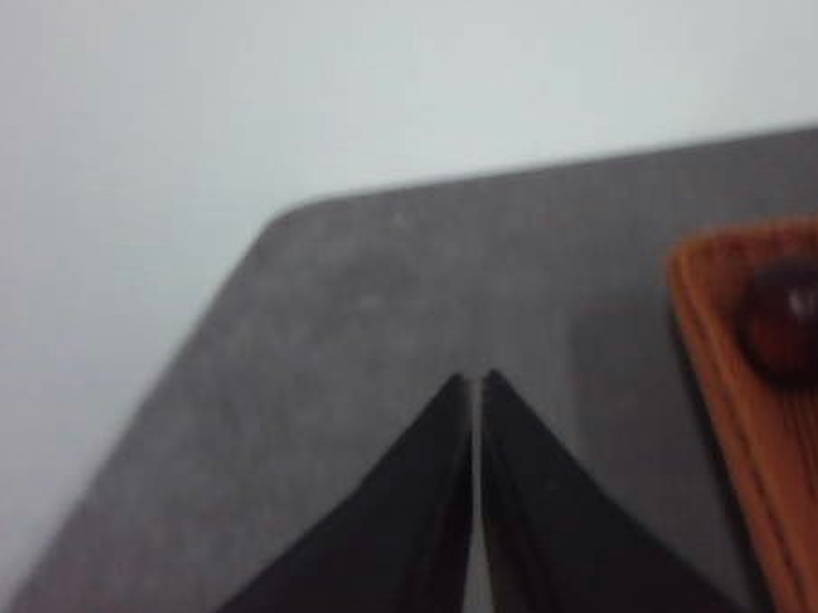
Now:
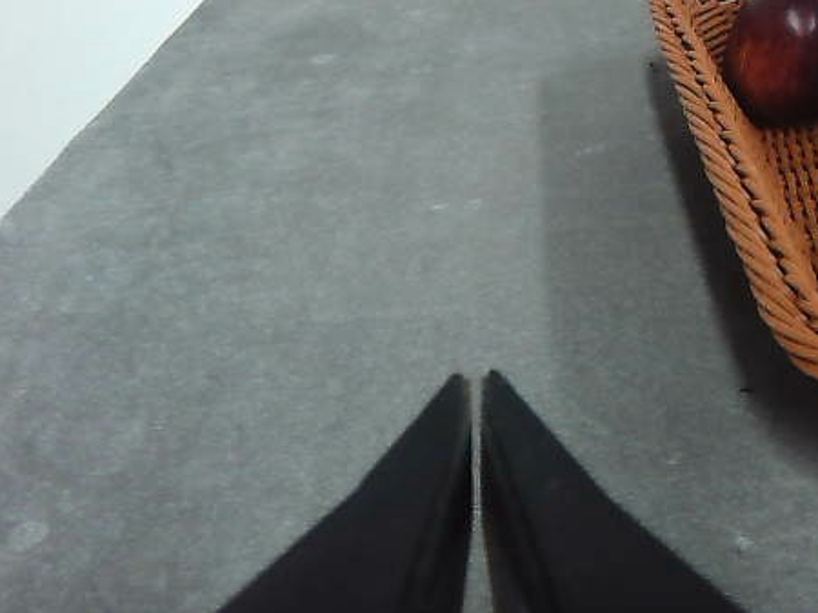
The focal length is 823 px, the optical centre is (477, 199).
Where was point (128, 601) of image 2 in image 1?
out of view
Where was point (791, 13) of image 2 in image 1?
[793, 296]
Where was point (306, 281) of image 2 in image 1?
hidden
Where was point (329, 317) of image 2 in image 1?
hidden
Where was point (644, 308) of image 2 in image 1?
hidden
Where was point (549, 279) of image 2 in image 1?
hidden
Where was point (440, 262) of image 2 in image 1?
hidden
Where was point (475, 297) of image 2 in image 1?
hidden
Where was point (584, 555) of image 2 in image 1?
on the gripper
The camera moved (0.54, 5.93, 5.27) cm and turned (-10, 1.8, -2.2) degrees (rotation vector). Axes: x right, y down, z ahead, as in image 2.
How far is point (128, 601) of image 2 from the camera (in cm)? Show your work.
Same point in image 1: out of view, so can't triangulate
Estimated depth ≈ 23.0 cm
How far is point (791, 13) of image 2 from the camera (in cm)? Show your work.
Same point in image 1: (793, 296)
Lens distortion: small
Without the rotation = (793, 296) rotated by (10, -1.8, 2.2) degrees = (761, 163)
Shift in y = 163 − 13 = 150 px
Pixels from centre = 163 − 199 = -36 px
Depth = (focal length × move down − pixels from centre × move ahead) ÷ shift = (823 × 5.93 − (-36) × 5.27) ÷ 150 = (4880.39 − (-189.72)) ÷ 150 = 5070.11 ÷ 150 = 33.8 cm
